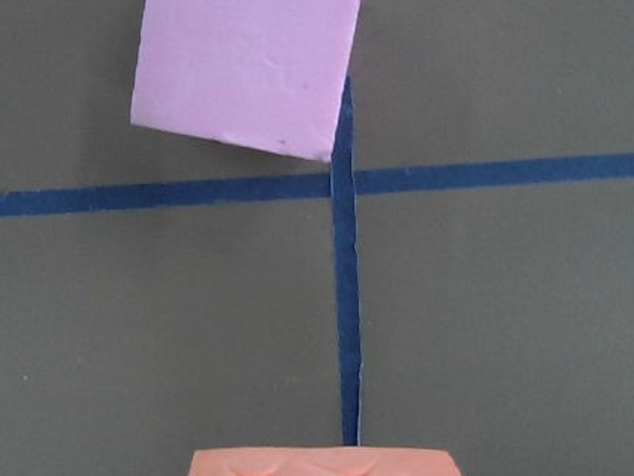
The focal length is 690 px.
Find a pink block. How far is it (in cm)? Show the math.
Location: (248, 20)
Edge pixels: (144, 20), (348, 59)
Span in pixels = √((348 − 144)² + (59 − 20)²) = 208 px
Actual span ≈ 6.1 cm
Distance from the camera = focal length × actual span / span in pixels = 690 × 6.1 / 208 = 20.2 cm
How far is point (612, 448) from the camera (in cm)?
29.9
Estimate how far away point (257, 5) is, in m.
0.201
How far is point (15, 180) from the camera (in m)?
0.266
